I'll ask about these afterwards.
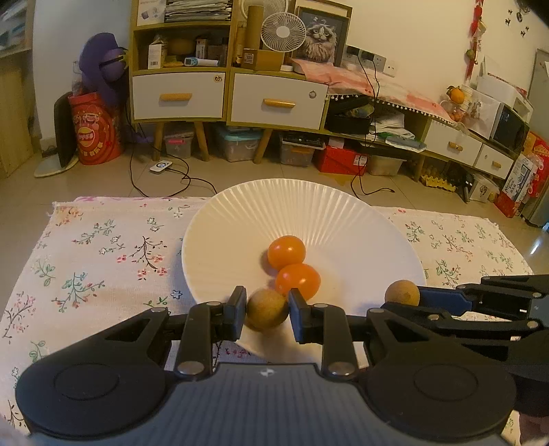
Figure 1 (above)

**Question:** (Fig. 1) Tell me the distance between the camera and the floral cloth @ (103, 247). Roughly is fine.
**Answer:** ~9 inches

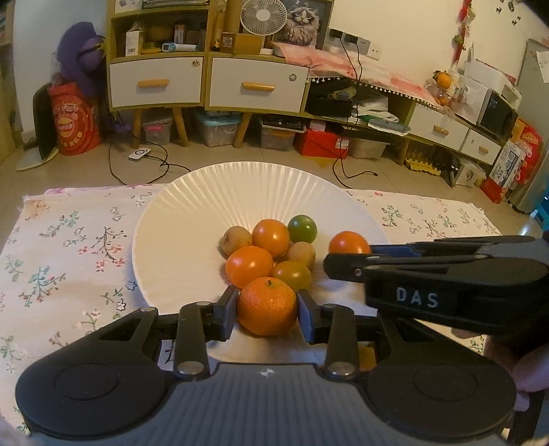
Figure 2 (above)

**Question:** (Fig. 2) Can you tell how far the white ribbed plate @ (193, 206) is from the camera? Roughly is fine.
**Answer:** ~9 inches

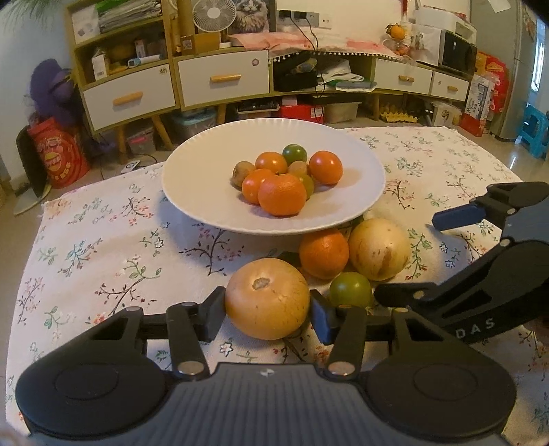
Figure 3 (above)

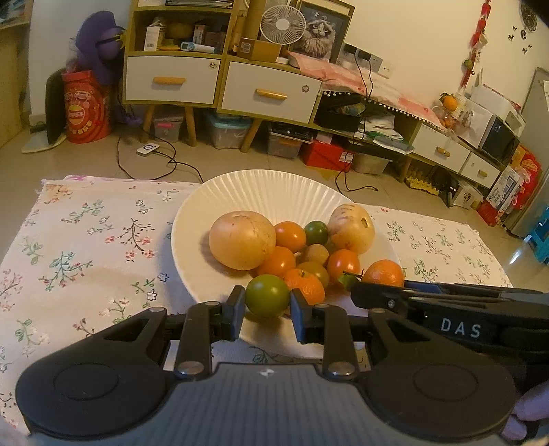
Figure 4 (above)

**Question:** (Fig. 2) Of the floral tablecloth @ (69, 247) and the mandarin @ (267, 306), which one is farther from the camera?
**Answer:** the floral tablecloth

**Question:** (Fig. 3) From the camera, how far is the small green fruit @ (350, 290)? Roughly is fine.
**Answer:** ~6 inches

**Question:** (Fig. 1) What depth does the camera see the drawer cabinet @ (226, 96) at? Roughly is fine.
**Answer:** ~33 inches

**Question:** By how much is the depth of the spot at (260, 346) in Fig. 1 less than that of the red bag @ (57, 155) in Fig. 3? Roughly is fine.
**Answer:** 26 inches

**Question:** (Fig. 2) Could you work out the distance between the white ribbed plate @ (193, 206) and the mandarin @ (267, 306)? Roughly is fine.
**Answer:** ~5 inches

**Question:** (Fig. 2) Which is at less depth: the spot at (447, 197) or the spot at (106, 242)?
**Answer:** the spot at (106, 242)

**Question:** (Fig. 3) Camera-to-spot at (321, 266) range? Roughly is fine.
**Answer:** ~7 inches

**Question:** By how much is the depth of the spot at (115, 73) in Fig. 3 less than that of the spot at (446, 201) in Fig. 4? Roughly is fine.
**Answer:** 23 inches

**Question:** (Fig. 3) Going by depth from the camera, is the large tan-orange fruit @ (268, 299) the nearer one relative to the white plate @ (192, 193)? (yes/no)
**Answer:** yes

